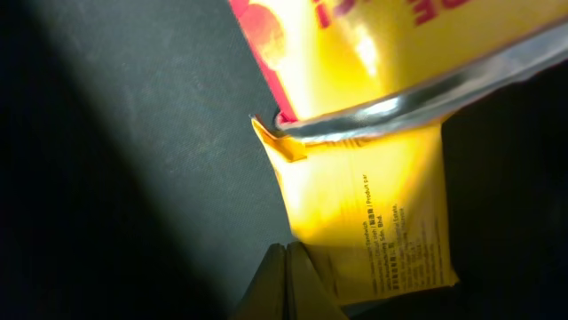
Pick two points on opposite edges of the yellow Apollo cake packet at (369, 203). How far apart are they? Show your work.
Physical size ≈ 4.6 cm
Endpoints: (288, 213), (445, 195)
Size in the image = √((445 − 288)² + (213 − 195)²) = 158 px
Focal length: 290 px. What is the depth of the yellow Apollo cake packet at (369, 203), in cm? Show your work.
Depth = focal length × physical size / size in the image = 290 × 4.6 / 158 = 8.4 cm
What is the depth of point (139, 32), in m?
0.094
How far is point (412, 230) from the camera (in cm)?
8.5
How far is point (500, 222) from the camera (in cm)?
11.5
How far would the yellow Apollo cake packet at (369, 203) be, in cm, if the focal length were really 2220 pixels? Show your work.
Depth = focal length × physical size / size in the image = 2220 × 4.6 / 158 = 64.6 cm
